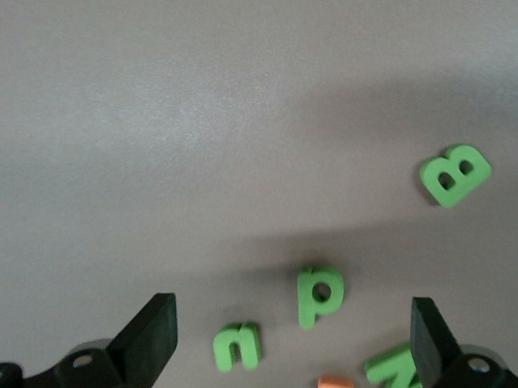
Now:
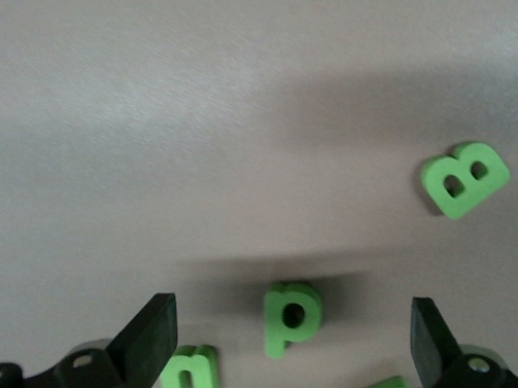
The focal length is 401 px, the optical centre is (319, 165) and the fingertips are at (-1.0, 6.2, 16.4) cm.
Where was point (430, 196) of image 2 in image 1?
[428, 189]
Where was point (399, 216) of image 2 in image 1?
[402, 207]
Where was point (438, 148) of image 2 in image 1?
[432, 151]
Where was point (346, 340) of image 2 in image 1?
[366, 310]
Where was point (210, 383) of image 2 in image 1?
[255, 353]
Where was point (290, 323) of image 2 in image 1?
[319, 298]
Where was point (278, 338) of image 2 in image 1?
[309, 312]
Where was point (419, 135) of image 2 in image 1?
[417, 139]
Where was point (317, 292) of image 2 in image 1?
[339, 272]
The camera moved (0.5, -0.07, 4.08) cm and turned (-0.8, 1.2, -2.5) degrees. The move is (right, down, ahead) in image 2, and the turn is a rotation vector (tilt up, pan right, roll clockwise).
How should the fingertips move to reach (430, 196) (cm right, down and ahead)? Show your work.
Same point in image 1: (428, 189)
Lens distortion: small
With the camera's turn undone = (428, 189) rotated by (0.8, -1.2, 2.5) degrees = (418, 188)
Disparity in x = 418 - 430 = -12 px
Pixels from centre = 418 - 319 = 99 px
Depth = (focal length · move right - pixels from centre · move ahead) / disparity = (401 · 0.5 - 99 · 4.08) / (-12) = (200.5 - 403.92) / (-12) = -203.42 / (-12) = 17.0 cm
Right of the camera = (x - centre x) · depth / focal length = (430 - 319) · 17.0 / 401 = 4.7 cm
Down from the camera = (y - centre y) · depth / focal length = (196 - 165) · 17.0 / 401 = 1.3 cm
From the fingertips = (right, down, depth) - fingertips = (4.7, 1.3, 17.0) - (-1.0, 6.2, 16.4) = (5.7, -4.9, 0.6) cm
Would closing now pinch that exact spot? no
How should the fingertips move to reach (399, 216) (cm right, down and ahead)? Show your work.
Same point in image 1: (402, 207)
Lens distortion: small
With the camera's turn undone = (402, 207) rotated by (0.8, -1.2, 2.5) degrees = (391, 205)
Disparity in y = 205 - 216 = -11 px
Pixels from centre = 205 - 165 = 40 px
Depth = (focal length · move down - pixels from centre · move ahead) / disparity = (401 · (-0.07) - 40 · 4.08) / (-11) = (-28.07 - 163.2) / (-11) = -191.27 / (-11) = 17.4 cm
Right of the camera = (x - centre x) · depth / focal length = (399 - 319) · 17.4 / 401 = 3.5 cm
Down from the camera = (y - centre y) · depth / focal length = (216 - 165) · 17.4 / 401 = 2.2 cm
From the fingertips = (right, down, depth) - fingertips = (3.5, 2.2, 17.4) - (-1.0, 6.2, 16.4) = (4.5, -4.0, 1.0) cm
Would closing now pinch that exact spot? no
